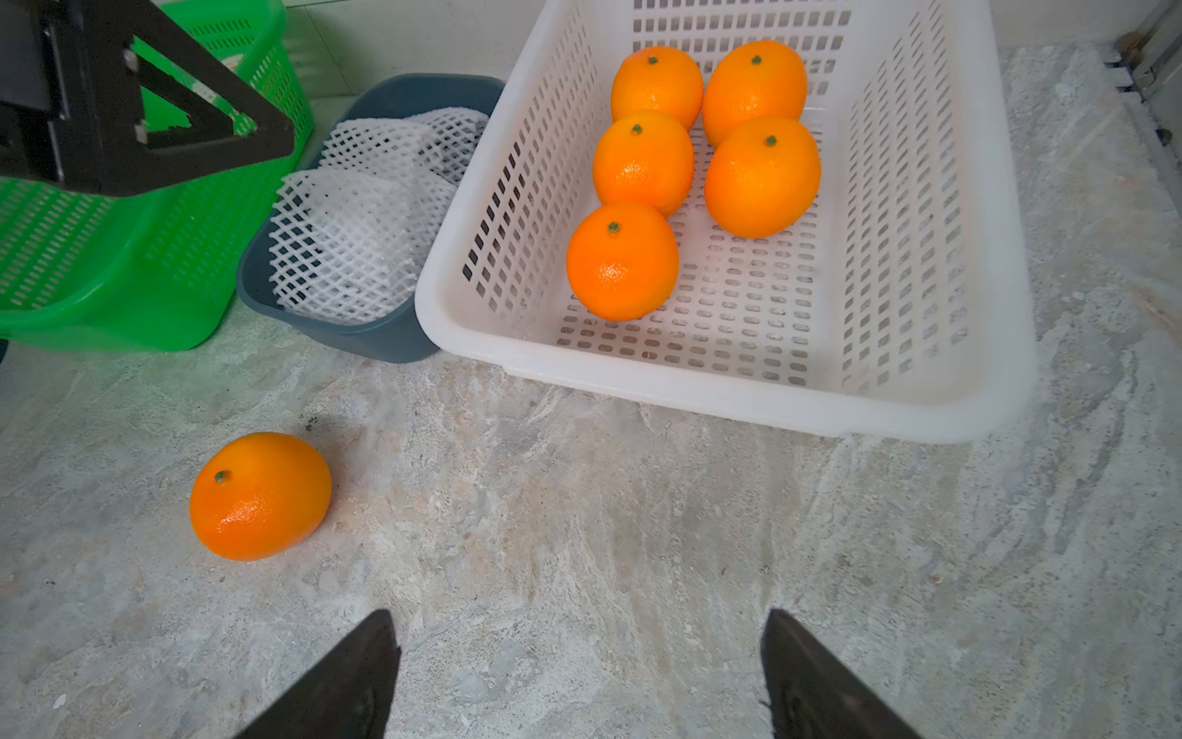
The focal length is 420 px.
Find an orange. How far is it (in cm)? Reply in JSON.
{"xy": [265, 483], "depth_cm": 25.3}
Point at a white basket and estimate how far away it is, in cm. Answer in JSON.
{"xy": [859, 321], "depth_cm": 25.1}
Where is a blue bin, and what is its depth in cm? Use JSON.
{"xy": [391, 340], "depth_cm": 29.0}
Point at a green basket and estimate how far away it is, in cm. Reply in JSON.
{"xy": [117, 273], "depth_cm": 28.7}
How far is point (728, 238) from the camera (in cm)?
31.9
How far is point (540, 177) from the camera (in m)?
0.300
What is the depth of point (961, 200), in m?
0.197
